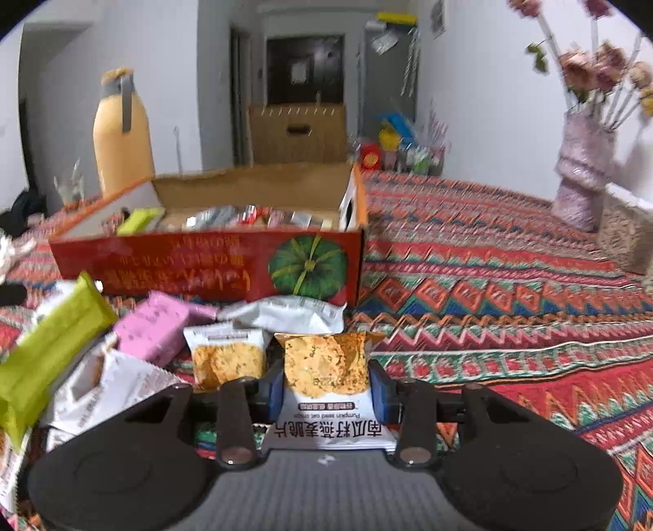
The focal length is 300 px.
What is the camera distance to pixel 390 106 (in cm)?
248.3

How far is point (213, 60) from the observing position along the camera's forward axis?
2199 millimetres

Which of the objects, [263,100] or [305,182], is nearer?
[305,182]

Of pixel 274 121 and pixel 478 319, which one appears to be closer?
pixel 478 319

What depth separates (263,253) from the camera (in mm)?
212

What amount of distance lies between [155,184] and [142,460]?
47.4cm

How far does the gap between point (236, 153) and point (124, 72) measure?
325.6 cm

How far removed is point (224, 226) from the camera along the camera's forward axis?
0.985 ft

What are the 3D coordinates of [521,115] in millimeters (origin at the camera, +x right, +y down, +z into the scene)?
(714, -661, 803)

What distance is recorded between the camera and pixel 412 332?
219 mm

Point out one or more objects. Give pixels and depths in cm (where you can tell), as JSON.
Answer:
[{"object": "cracker packet", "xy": [327, 368], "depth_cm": 12.6}, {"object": "worktop", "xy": [490, 311], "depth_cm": 23.9}, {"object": "green packet", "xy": [49, 352]}, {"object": "red box", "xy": [229, 270], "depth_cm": 22.3}, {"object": "pink packet", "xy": [155, 327], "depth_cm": 18.7}]

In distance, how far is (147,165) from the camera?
1.799ft

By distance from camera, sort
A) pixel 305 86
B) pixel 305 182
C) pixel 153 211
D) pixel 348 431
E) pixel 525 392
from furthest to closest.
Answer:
pixel 305 86
pixel 305 182
pixel 153 211
pixel 525 392
pixel 348 431

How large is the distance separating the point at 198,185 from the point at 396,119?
2404 mm

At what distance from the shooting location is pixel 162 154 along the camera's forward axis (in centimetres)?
241.3

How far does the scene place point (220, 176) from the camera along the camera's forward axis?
0.396 meters

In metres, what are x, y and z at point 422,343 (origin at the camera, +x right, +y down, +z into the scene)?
(0.068, 0.035, 0.209)

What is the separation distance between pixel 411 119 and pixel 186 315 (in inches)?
119.63
